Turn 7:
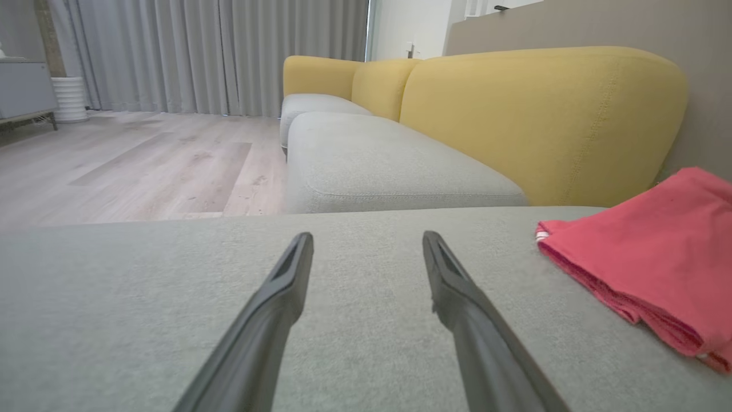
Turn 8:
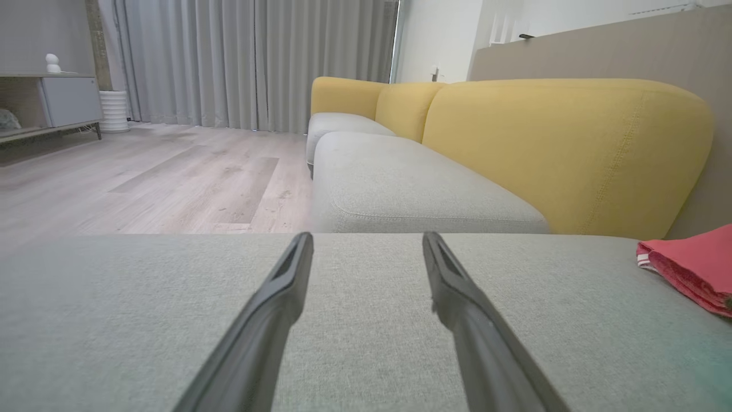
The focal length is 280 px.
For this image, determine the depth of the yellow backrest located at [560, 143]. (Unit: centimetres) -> 70.6
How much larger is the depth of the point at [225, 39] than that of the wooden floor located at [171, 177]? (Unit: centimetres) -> 131.7
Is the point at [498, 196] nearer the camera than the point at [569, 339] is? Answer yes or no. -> no
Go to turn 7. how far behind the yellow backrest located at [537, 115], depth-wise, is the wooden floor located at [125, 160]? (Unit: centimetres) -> 82.5
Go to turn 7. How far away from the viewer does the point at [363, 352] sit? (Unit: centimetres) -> 17.3
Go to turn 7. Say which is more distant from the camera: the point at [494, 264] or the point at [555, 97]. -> point at [555, 97]
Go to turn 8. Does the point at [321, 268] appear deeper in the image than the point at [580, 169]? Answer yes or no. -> no
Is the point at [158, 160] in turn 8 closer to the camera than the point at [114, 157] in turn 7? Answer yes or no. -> no
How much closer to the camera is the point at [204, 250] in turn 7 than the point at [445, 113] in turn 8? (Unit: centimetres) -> 107.9
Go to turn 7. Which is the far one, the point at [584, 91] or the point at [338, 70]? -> point at [338, 70]
